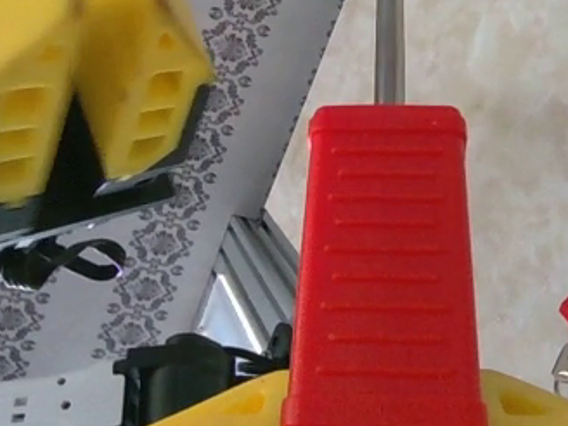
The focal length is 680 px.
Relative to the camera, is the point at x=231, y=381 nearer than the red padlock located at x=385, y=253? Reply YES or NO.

NO.

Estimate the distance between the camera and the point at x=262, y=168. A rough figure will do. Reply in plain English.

The point at x=262, y=168 appears at a camera distance of 806 mm.

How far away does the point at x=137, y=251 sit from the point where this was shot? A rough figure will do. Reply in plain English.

The point at x=137, y=251 is at a depth of 800 mm.

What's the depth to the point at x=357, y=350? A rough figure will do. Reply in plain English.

The point at x=357, y=350 lies at roughly 75 mm from the camera.

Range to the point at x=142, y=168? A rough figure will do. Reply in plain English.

Looking through the camera, the point at x=142, y=168 is about 196 mm away.

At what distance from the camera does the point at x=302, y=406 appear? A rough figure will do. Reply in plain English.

The z-distance from the camera to the point at x=302, y=406 is 72 mm.

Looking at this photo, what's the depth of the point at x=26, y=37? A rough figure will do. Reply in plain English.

The distance from the camera to the point at x=26, y=37 comes out to 143 mm.

